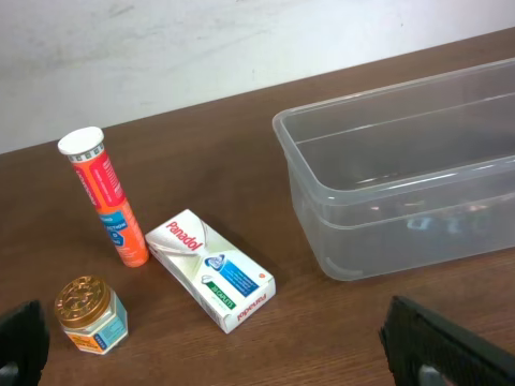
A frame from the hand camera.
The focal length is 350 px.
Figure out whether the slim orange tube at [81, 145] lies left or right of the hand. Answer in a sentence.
With the gripper as reference, the slim orange tube at [81, 145] sits to the left.
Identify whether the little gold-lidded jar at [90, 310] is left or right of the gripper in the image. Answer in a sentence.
For alignment with the little gold-lidded jar at [90, 310], the direction of travel is left.
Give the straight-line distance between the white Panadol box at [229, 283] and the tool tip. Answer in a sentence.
From the end effector fingertips to the white Panadol box at [229, 283] it is 0.176 m.
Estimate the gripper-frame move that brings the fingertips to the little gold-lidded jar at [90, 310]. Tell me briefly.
Move 0.089 m left, 0.108 m down and 0.111 m forward.
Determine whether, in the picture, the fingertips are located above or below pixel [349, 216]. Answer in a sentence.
The fingertips appear below pixel [349, 216] in the picture.
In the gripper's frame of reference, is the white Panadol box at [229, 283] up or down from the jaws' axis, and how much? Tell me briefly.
Go 0.107 m down.
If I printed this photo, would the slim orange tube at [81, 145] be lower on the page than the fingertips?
No.
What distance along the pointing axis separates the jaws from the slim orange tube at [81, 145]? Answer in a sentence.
The along-axis distance from the fingertips to the slim orange tube at [81, 145] works out to 0.174 m.
